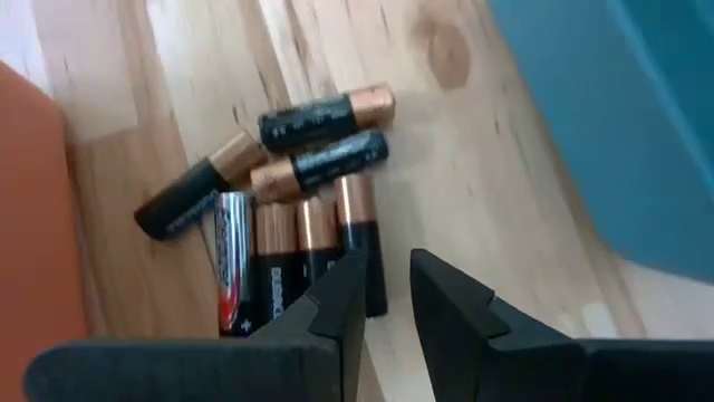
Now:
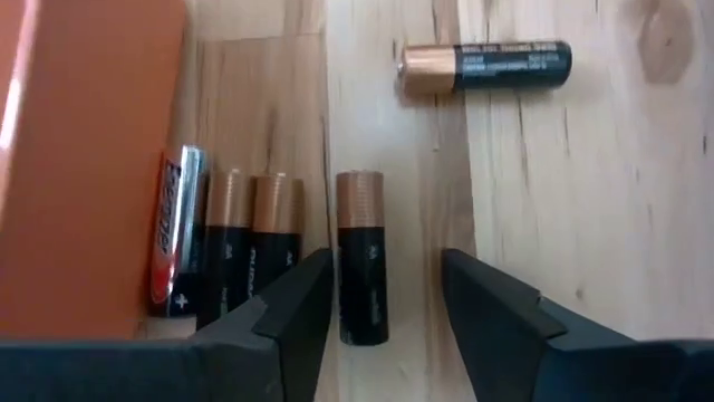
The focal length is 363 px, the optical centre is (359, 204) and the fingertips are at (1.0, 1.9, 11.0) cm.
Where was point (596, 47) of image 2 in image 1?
[398, 69]
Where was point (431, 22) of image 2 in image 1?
[260, 85]
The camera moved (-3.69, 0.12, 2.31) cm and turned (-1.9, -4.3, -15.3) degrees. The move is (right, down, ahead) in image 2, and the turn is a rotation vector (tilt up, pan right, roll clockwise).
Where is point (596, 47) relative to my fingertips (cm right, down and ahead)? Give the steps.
Same point in image 1: (398, 69)
Lens distortion: small
With the camera's turn undone = (398, 69) rotated by (1.9, 4.3, 15.3) degrees = (463, 72)
Shift in x = 463 − 596 = -133 px
Pixels from centre = 463 − 359 = 104 px
Depth = (focal length × move right − pixels from centre × move ahead) / shift = (363 × (-3.69) − 104 × 2.31) / (-133) = (-1339.47 − 240.24) / (-133) = -1579.71 / (-133) = 11.9 cm
Right of the camera = (x − centre x) × depth / focal length = (596 − 359) × 11.9 / 363 = 7.8 cm
Down from the camera = (y − centre y) × depth / focal length = (47 − 204) × 11.9 / 363 = -5.1 cm
Offset = (right, down, depth) − fingertips = (7.8, -5.1, 11.9) − (1.0, 1.9, 11.0) = (6.8, -7.0, 0.9) cm
Would the fingertips close on that exact spot? no
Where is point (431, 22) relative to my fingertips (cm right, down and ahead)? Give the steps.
Same point in image 1: (260, 85)
Lens distortion: small
With the camera's turn undone = (260, 85) rotated by (1.9, 4.3, 15.3) degrees = (324, 55)
Shift in x = 324 − 431 = -107 px
Pixels from centre = 324 − 359 = -35 px
Depth = (focal length × move right − pixels from centre × move ahead) / shift = (363 × (-3.69) − (-35) × 2.31) / (-107) = (-1339.47 − (-80.85)) / (-107) = -1258.62 / (-107) = 11.8 cm
Right of the camera = (x − centre x) × depth / focal length = (431 − 359) × 11.8 / 363 = 2.3 cm
Down from the camera = (y − centre y) × depth / focal length = (22 − 204) × 11.8 / 363 = -5.9 cm
Offset = (right, down, depth) − fingertips = (2.3, -5.9, 11.8) − (1.0, 1.9, 11.0) = (1.3, -7.8, 0.8) cm
Would the fingertips close on that exact spot? no
